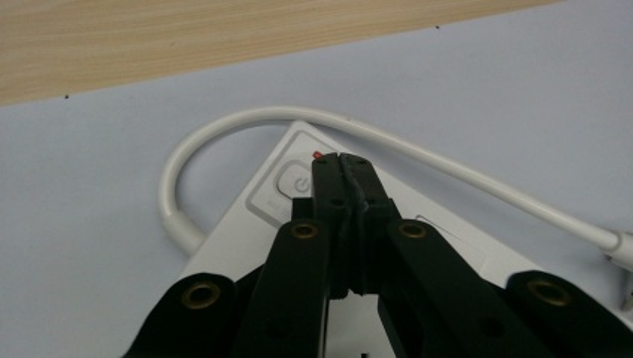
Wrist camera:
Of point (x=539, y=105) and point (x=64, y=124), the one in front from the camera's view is point (x=64, y=124).
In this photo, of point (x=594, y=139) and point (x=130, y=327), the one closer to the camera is point (x=130, y=327).
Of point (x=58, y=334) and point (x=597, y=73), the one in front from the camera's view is point (x=58, y=334).
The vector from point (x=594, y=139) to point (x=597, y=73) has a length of 0.046 m.
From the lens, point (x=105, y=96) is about 0.157 m away.
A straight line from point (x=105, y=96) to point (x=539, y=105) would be 0.228 m long.
